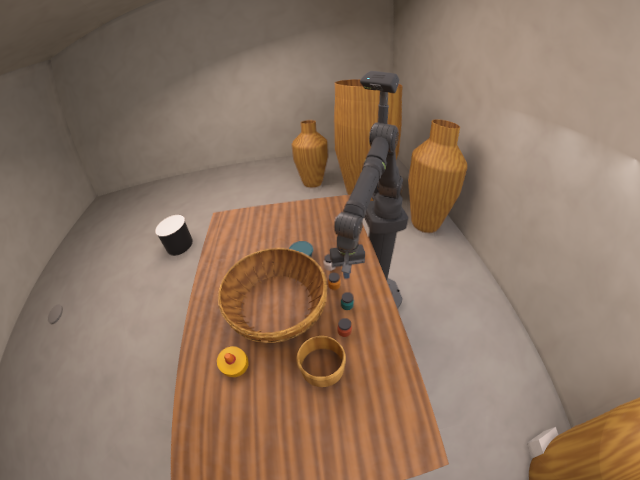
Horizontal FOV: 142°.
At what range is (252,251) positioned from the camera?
135.5cm

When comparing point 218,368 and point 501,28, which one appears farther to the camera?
point 501,28

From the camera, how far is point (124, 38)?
2.22 m

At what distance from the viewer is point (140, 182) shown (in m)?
3.90

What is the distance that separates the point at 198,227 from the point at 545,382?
3.72 meters

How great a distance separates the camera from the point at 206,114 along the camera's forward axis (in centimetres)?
341.4

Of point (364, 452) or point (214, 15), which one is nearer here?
point (364, 452)

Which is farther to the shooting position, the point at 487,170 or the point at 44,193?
the point at 44,193

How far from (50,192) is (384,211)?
5.01 meters

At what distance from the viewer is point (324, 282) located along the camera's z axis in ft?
3.33

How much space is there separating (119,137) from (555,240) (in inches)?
226.80

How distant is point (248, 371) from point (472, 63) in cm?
281.8

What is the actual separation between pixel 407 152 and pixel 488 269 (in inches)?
85.41

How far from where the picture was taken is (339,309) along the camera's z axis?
1063 millimetres

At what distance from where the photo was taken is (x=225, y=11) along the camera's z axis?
94.96 inches

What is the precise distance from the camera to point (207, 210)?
3043 mm

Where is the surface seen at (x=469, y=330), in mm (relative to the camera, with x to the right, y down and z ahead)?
(1149, 696, 1666)

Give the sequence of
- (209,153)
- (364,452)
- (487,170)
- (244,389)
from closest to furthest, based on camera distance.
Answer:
(364,452)
(244,389)
(487,170)
(209,153)

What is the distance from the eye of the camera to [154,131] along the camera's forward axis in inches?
133.01

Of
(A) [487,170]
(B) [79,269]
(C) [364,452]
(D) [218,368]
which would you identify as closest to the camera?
(C) [364,452]

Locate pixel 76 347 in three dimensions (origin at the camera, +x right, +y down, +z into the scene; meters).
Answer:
(-2.349, 1.037, 1.531)

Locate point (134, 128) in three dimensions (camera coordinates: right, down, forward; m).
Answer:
(-3.102, -1.865, 3.243)

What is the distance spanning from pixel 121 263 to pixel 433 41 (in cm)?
441.2
